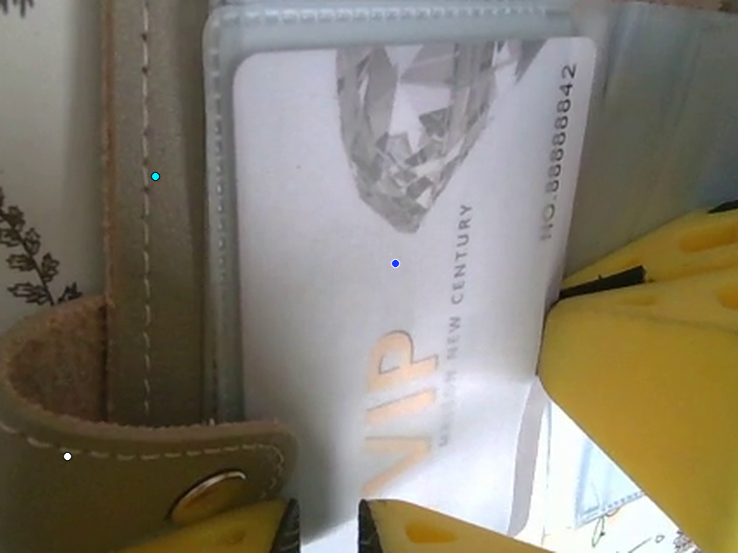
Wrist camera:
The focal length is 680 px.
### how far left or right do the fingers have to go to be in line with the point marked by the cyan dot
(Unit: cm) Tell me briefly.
Probably 2 cm to the left.

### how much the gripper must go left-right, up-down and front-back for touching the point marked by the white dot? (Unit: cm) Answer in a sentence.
The move is 3 cm to the left, 3 cm up and 2 cm back.

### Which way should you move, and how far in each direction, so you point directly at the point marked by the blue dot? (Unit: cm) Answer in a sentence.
Translate 1 cm to the right and 4 cm up.

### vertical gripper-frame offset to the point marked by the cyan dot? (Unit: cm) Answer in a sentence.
Jog 5 cm up.

